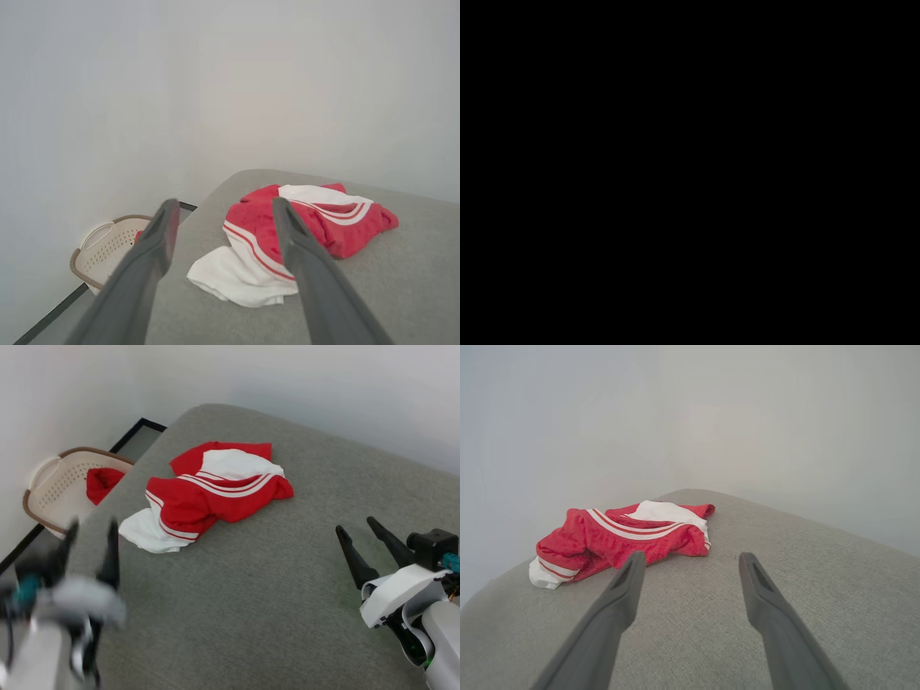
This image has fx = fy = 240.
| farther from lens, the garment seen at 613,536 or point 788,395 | Point 788,395 |
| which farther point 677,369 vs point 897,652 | Point 677,369 |
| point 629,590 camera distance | 0.085 metres |
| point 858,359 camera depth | 0.339 metres |
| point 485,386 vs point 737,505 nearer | Point 737,505 |
